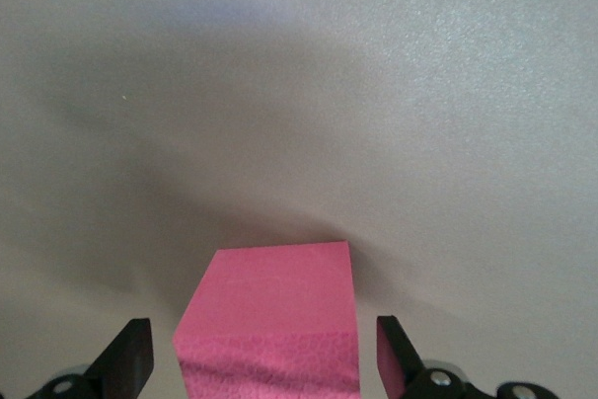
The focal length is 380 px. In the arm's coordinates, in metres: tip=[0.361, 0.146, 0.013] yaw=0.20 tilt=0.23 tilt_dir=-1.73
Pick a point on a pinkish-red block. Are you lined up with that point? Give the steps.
Pinkish-red block: pixel (266, 338)
Spot straight below the gripper: (265, 323)
Gap right in the image ≈ 0.007 m
Gap up in the image ≈ 0.027 m, after correcting for the viewing angle (in raw pixels, the point is below the landing spot)
Image right, in the arm's axes = (cos(yaw), sin(yaw)) = (cos(0.20), sin(0.20)) = (0.980, 0.199)
Image up, in the arm's axes = (-sin(yaw), cos(yaw)) = (-0.199, 0.980)
Move = gap right × image right + gap up × image up = 0.007 × (0.980, 0.199) + 0.027 × (-0.199, 0.980) = (0.001, 0.028) m
Target = tip + move = (0.361, 0.146) + (0.001, 0.028) = (0.362, 0.174) m
Distance to move = √(0.001² + 0.028²) = 0.028 m
Lined up (within 0.02 m)? 0.028 ≥ 0.02, so no
